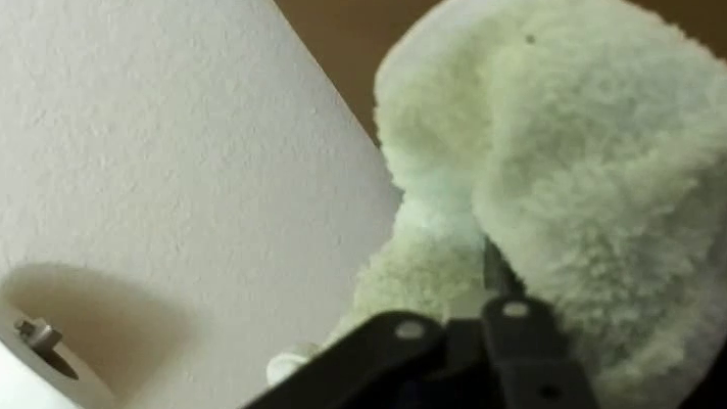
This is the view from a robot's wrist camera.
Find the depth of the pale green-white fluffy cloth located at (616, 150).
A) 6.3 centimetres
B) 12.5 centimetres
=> B
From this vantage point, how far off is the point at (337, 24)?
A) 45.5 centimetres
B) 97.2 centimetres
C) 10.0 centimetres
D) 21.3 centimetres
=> A
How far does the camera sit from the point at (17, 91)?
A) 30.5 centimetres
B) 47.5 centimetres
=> B
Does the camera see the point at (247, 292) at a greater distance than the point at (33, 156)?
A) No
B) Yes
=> B
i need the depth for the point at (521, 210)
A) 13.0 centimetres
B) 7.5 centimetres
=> A
